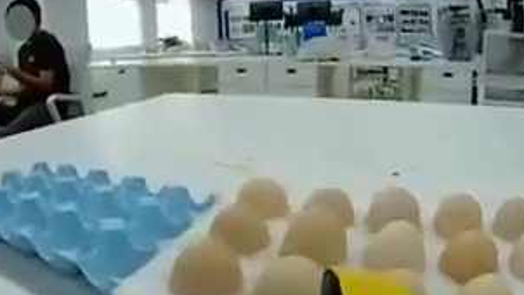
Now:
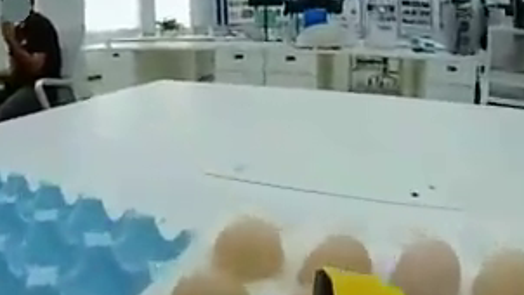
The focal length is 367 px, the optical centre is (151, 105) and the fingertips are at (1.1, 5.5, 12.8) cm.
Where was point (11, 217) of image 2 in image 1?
[72, 192]
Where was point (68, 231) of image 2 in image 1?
[122, 199]
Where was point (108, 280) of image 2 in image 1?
[161, 226]
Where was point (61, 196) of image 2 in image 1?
[108, 178]
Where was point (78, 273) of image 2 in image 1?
[138, 223]
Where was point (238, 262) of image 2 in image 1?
[254, 209]
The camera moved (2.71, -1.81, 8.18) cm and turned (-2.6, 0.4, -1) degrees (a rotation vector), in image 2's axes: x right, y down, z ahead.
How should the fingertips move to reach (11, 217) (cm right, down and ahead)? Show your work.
Same point in image 1: (72, 192)
Lens distortion: too large to triangulate
Depth: about 23.9 cm
Right of the camera: about -10.0 cm
Down from the camera: about 8.0 cm
Offset = (right, down, depth) - fingertips = (-10.0, 8.0, 23.9) - (1.1, 5.5, 12.8) = (-11.1, 2.5, 11.1) cm
Between the fingers? no
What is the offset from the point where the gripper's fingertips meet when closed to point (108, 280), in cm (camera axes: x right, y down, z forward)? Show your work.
Same point in image 1: (161, 226)
Lens distortion: too large to triangulate
Depth: about 18.2 cm
Right of the camera: about -2.3 cm
Down from the camera: about 9.5 cm
Offset = (right, down, depth) - fingertips = (-2.3, 9.5, 18.2) - (1.1, 5.5, 12.8) = (-3.4, 4.0, 5.4) cm
Between the fingers? no
